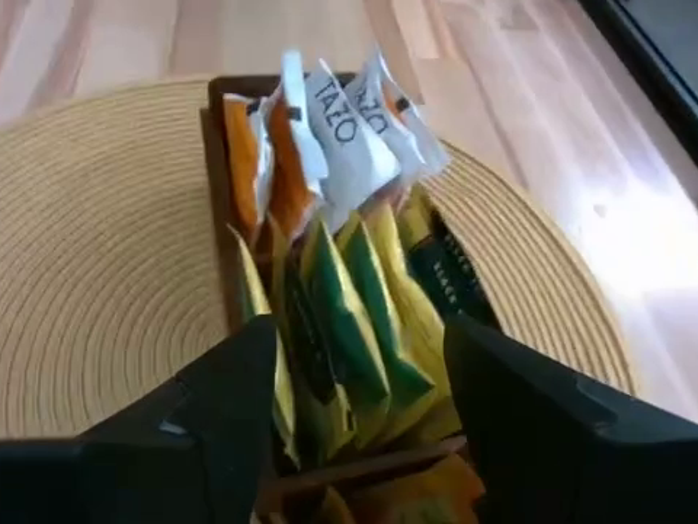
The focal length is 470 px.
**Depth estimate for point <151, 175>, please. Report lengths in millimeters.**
approximately 243 mm

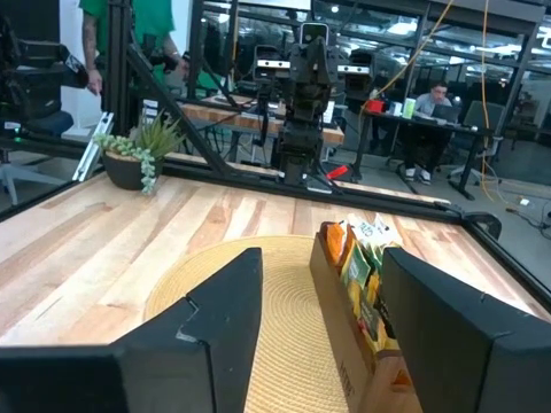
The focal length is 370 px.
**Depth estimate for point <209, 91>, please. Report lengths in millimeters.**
approximately 2076 mm

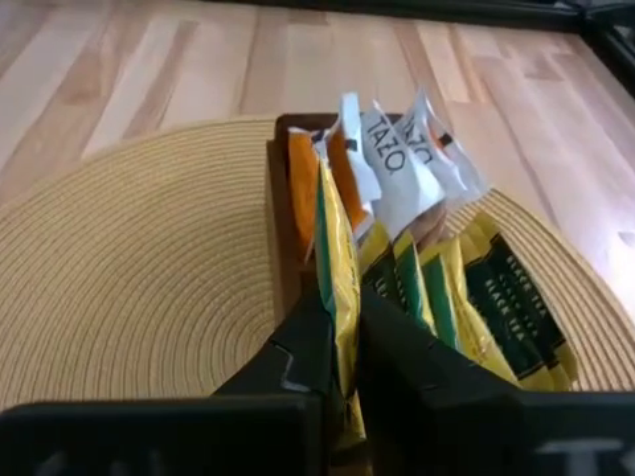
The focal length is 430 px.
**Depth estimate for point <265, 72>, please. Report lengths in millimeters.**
approximately 360 mm

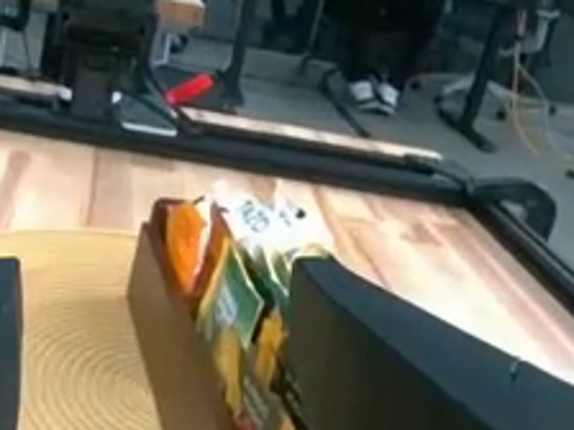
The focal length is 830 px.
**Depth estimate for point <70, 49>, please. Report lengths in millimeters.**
approximately 722 mm

